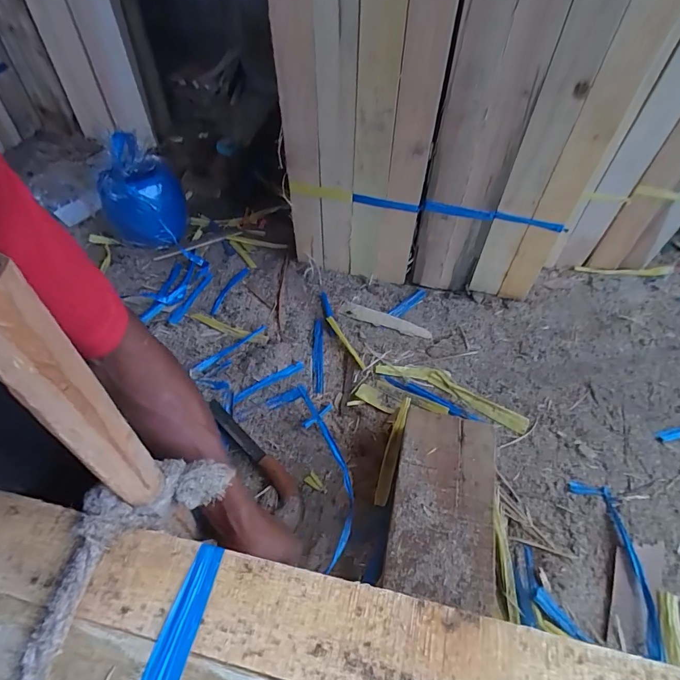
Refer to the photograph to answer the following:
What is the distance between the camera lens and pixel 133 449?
1.002 ft

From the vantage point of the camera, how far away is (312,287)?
2.871ft

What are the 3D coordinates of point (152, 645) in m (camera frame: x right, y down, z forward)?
(-0.129, 0.210, 0.285)

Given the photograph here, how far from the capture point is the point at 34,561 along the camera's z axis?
0.320m

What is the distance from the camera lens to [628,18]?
0.474m

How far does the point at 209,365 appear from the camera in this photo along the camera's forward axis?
72.6 centimetres

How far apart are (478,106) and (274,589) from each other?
24.43 inches

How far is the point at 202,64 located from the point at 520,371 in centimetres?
138.3

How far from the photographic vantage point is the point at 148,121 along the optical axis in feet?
4.308

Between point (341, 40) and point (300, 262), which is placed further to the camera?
point (300, 262)

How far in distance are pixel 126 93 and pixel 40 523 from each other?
139.5cm

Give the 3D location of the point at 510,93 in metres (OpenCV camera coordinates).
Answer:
(0.230, -0.332, 0.521)

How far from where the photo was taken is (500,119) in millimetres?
563

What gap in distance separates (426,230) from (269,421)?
461 millimetres

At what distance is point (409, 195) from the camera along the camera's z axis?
710mm

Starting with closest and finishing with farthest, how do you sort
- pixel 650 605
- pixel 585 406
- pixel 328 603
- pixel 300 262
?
1. pixel 328 603
2. pixel 650 605
3. pixel 585 406
4. pixel 300 262

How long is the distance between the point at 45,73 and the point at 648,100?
5.125 feet

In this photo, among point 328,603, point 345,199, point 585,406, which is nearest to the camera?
point 328,603

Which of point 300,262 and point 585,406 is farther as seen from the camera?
point 300,262

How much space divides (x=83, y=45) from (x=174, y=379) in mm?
1352

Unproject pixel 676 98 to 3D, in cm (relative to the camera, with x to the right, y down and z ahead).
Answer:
(57.4, -41.3, 65.1)

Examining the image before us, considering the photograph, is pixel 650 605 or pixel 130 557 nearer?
pixel 130 557

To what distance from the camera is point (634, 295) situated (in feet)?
2.602
